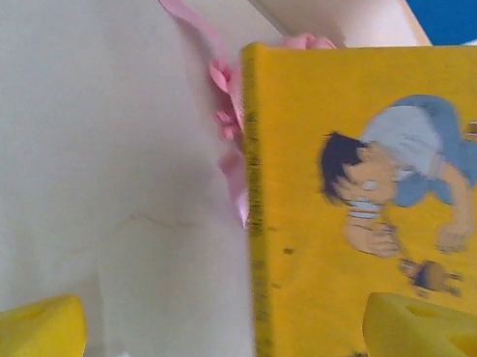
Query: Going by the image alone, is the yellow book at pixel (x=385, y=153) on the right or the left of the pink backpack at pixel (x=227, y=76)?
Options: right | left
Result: right
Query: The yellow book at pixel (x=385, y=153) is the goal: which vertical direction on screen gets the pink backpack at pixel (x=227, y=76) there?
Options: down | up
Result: down
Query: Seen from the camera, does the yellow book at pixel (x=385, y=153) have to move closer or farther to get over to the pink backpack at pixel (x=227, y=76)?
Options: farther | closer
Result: farther
